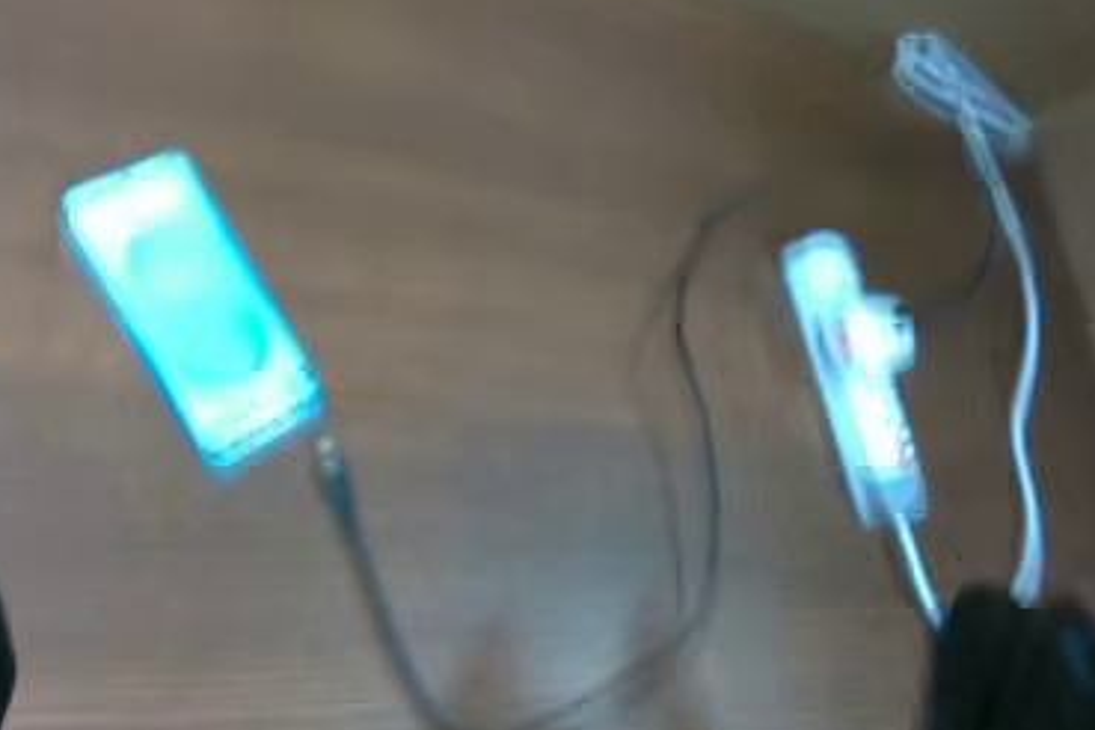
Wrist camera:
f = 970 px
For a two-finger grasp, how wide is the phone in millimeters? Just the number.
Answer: 69
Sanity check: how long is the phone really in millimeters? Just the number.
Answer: 160
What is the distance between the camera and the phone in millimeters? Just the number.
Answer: 473
